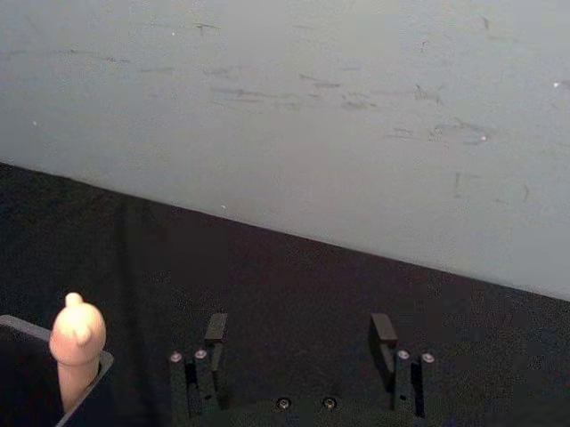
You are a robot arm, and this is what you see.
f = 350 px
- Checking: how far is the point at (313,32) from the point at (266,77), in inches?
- 2.5 in
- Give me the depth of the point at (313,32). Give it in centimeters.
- 31.3 cm
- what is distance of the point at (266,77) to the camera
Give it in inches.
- 13.7 in
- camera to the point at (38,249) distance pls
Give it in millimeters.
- 375 mm
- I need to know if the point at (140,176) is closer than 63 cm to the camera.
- yes
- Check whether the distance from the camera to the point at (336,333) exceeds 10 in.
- yes
